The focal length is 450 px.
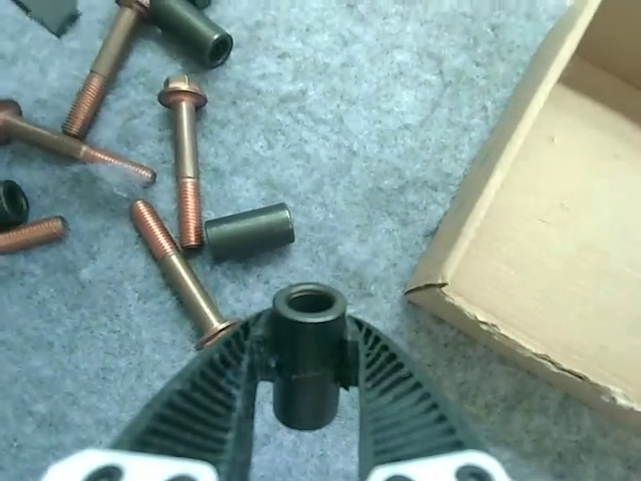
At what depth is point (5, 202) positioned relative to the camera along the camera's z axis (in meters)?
0.178

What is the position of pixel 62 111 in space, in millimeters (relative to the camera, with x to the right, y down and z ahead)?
(-120, -58, 202)

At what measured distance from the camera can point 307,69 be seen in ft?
0.704

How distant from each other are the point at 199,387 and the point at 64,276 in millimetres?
129

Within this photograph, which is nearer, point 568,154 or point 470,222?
point 470,222

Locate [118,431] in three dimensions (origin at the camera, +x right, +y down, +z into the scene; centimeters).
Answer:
(-8.4, 7.5, 17.8)

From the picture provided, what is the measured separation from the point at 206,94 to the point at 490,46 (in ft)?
0.459

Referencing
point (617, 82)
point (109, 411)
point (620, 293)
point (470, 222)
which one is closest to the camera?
point (470, 222)

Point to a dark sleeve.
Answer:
[309,306]

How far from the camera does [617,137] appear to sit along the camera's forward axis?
217 mm

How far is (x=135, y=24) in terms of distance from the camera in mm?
205

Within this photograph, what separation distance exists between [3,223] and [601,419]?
258 mm

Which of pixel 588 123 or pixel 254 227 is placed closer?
pixel 254 227

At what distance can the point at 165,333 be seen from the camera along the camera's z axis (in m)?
0.186

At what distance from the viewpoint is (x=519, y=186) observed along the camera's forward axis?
8.20 inches

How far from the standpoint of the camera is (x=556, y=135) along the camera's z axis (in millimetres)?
215

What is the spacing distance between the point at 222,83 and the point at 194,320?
10.9cm

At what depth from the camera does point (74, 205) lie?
0.638 feet
